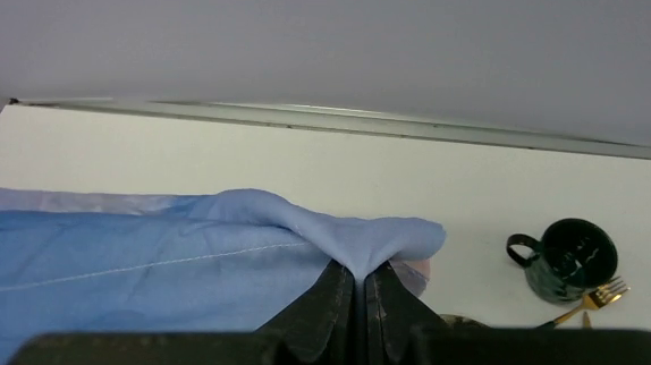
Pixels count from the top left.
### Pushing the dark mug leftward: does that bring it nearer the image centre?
yes

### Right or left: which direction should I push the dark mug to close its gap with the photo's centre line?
left

